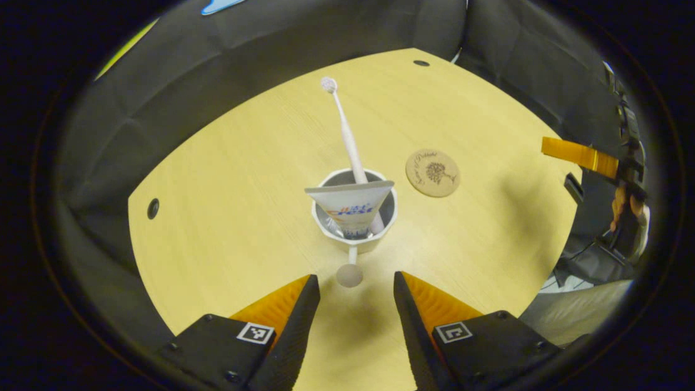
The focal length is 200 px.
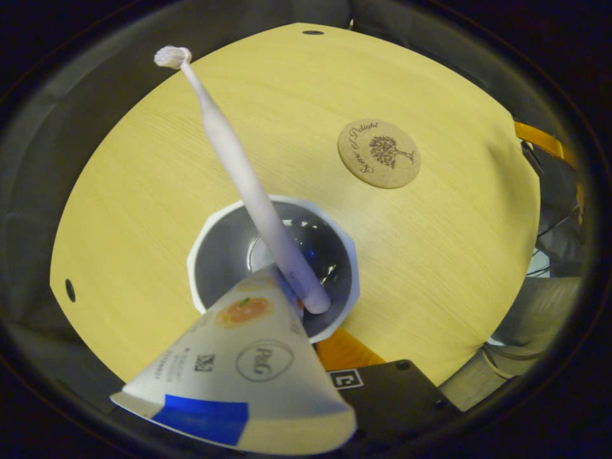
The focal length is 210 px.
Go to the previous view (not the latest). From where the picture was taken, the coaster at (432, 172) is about 335 mm away.
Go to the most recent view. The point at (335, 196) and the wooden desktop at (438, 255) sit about 167 mm from each other.
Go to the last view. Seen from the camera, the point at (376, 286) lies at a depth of 229 mm.
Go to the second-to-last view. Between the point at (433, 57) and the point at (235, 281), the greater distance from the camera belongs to the point at (433, 57).
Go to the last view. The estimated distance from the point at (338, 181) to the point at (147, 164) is 320 mm.
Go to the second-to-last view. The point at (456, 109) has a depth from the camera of 403 mm.
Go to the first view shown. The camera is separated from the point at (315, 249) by 294 mm.
